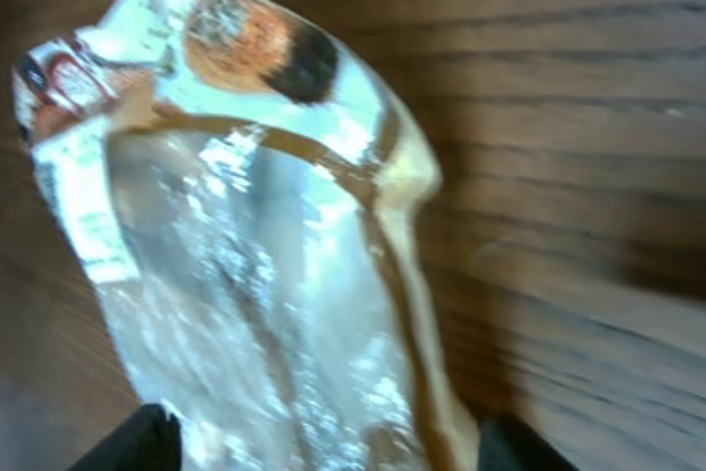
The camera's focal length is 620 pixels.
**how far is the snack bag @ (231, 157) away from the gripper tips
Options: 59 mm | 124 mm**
59 mm

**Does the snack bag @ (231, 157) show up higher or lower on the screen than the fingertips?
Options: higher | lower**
higher

